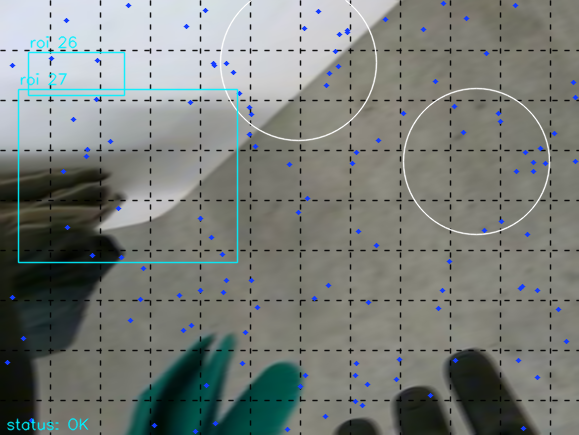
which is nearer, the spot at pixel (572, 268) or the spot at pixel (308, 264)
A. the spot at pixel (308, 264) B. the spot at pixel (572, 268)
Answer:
B
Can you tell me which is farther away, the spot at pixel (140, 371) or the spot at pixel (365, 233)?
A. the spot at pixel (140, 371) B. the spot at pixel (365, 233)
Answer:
A
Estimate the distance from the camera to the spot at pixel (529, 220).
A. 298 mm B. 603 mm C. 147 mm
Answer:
B
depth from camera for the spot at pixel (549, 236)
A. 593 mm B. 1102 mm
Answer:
A
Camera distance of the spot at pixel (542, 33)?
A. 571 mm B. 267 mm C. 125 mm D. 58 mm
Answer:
A
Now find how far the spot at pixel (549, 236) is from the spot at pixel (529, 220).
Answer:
25 mm
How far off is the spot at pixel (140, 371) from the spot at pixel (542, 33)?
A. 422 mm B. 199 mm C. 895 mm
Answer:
C
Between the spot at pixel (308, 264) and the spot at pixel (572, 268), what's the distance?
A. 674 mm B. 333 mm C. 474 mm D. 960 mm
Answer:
B
